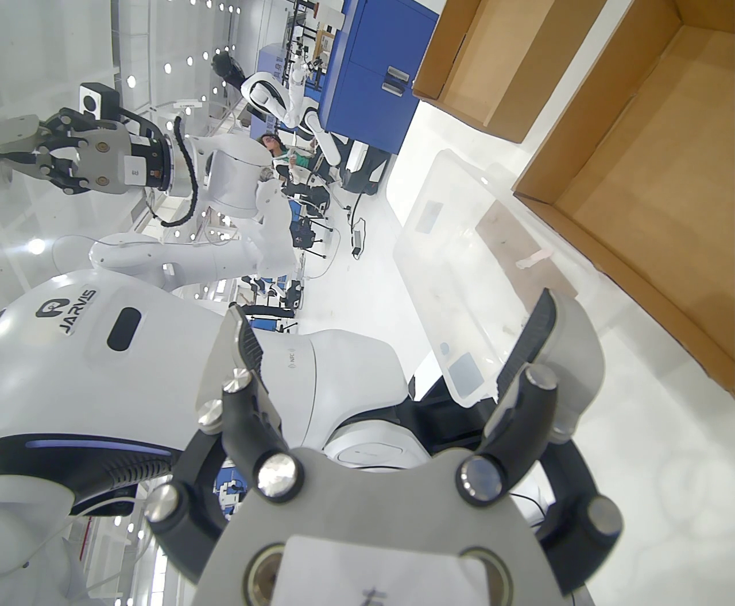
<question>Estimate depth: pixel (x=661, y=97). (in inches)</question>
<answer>Estimated at 9.4 in.</answer>
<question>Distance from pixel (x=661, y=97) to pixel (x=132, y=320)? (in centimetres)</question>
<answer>Somewhere around 64.1 cm.</answer>
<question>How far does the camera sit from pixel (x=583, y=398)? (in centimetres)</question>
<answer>That's 7.7 cm.</answer>
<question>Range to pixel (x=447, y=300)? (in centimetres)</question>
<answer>That's 48.3 cm.</answer>
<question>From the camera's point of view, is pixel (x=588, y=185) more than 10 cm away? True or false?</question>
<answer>True</answer>
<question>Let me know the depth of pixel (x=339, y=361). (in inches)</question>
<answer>19.9 in, roughly.</answer>
